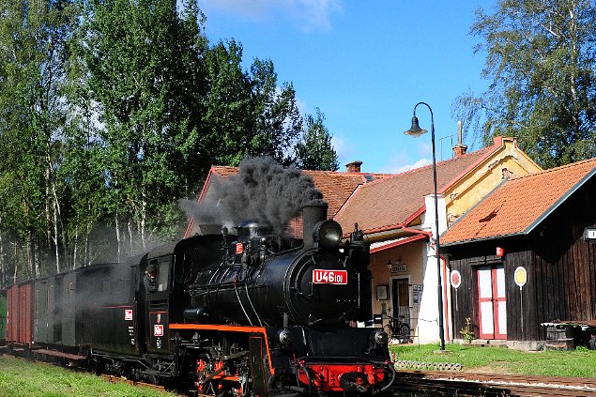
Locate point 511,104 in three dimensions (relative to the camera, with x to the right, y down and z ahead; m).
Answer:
(9.30, -4.08, 33.42)

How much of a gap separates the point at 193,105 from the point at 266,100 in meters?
4.69

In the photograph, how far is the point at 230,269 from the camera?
40.3 ft

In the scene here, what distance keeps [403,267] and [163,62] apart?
44.1 feet

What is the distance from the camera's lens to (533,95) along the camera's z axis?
33.5m

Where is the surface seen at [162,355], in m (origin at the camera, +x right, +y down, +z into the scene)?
(-2.48, 2.88, 13.61)

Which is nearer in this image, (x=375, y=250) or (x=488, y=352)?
(x=488, y=352)

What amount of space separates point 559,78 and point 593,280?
12.4m

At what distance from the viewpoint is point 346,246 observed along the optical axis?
1114cm

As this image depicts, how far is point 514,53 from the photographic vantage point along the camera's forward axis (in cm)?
3314

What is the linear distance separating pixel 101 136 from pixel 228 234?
1929 centimetres

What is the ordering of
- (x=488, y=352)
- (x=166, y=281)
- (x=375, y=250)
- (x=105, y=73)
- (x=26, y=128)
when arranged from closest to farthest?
(x=166, y=281) < (x=488, y=352) < (x=375, y=250) < (x=105, y=73) < (x=26, y=128)

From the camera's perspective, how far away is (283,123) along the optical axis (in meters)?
38.0

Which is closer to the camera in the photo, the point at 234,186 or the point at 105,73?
the point at 234,186

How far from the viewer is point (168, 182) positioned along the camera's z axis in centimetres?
2962

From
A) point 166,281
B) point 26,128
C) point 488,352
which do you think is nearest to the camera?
point 166,281

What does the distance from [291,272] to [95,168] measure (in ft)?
69.8

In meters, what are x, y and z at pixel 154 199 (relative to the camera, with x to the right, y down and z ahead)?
(-5.94, 0.04, 30.77)

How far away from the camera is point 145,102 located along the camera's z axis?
101ft

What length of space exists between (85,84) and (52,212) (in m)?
10.4

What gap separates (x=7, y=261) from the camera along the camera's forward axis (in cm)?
5211

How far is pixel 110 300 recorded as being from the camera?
16.5 metres

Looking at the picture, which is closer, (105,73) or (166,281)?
(166,281)
